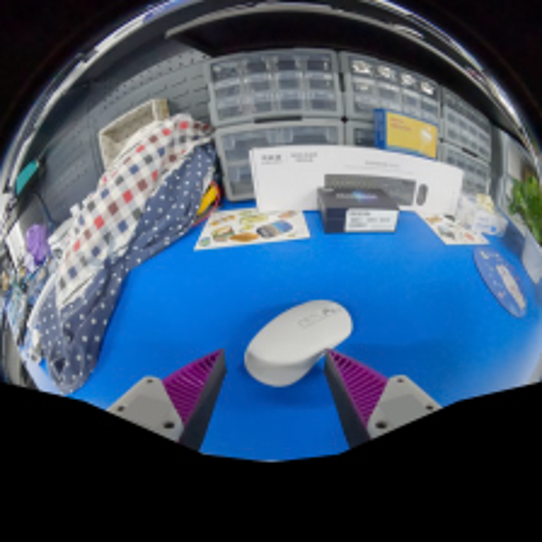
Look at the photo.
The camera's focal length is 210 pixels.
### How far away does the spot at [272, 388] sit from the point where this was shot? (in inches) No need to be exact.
7

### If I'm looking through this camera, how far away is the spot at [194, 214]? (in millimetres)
406

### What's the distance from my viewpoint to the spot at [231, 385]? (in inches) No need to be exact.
7

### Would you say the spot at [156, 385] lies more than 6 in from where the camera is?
no

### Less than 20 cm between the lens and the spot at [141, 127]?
no

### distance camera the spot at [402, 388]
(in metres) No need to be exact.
0.08

